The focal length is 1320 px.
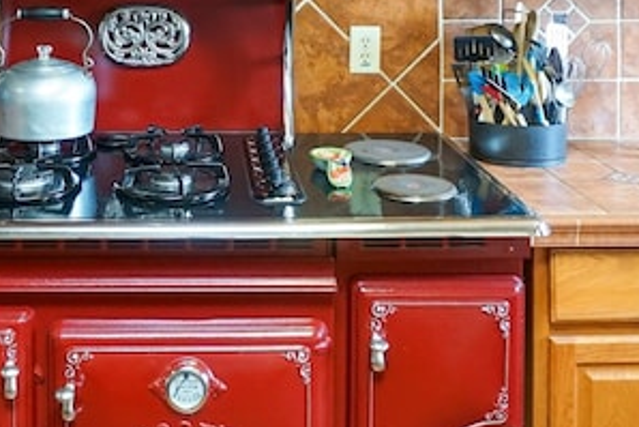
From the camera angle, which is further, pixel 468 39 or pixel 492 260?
pixel 468 39

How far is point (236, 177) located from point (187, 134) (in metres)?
0.29

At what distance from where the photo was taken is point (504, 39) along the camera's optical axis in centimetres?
246

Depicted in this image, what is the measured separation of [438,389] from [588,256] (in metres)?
0.32

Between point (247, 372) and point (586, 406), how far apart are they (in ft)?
1.83

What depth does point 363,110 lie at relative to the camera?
2.77 m

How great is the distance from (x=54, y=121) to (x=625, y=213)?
98 cm

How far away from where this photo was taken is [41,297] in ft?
6.53

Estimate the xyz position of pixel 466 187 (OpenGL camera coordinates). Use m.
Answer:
(0.25, 0.04, -2.25)

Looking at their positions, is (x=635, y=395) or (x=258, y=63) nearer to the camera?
(x=635, y=395)

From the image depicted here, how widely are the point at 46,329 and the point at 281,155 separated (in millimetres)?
653

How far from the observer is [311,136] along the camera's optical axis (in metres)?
2.74

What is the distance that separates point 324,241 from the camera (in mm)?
2041

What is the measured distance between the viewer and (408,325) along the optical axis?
2.05 meters

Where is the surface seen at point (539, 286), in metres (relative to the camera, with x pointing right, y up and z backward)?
(0.35, -0.12, -2.11)

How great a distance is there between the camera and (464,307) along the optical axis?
6.73 feet

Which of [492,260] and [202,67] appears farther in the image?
[202,67]

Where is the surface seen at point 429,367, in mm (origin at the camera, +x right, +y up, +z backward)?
(172, -241, -2061)

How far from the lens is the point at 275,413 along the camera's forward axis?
2.00m

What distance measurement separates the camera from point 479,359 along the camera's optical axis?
2063mm

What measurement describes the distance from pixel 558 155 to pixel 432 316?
0.59 metres
